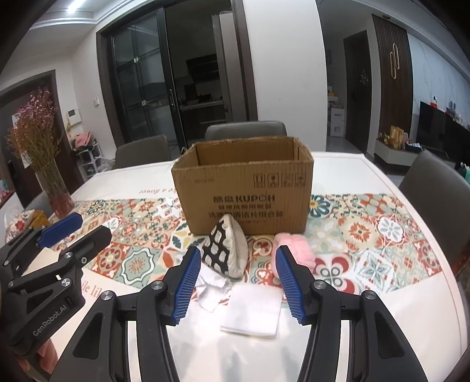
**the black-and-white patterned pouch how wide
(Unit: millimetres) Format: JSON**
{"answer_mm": 80}

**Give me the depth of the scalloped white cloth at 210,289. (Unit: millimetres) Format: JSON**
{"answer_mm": 259}

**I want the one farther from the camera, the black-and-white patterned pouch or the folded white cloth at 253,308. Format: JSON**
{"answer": "black-and-white patterned pouch"}

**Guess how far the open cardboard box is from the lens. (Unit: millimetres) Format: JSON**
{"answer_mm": 294}

